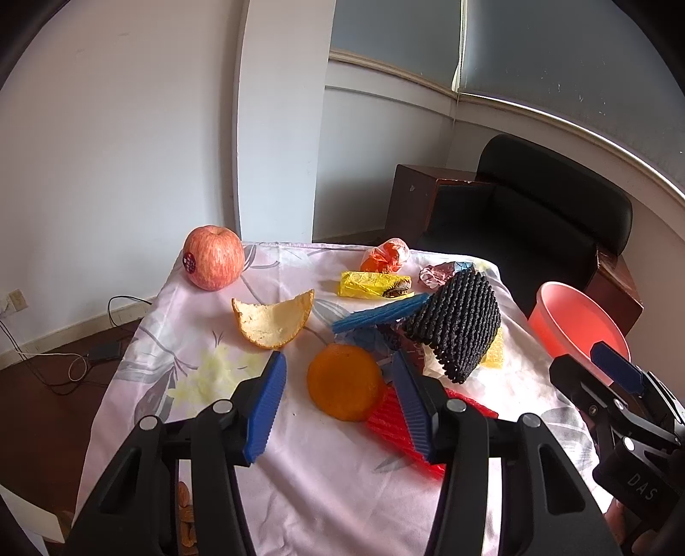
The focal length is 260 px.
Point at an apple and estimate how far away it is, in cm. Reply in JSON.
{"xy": [212, 252], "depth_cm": 27.8}
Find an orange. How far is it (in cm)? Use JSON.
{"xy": [346, 385], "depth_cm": 20.6}
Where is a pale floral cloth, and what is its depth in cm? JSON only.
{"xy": [326, 489], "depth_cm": 15.1}
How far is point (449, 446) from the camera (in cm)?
6.4
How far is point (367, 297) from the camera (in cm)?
32.4
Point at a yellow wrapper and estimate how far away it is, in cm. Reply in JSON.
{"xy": [355, 284], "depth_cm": 31.5}
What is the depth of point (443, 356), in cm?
17.4
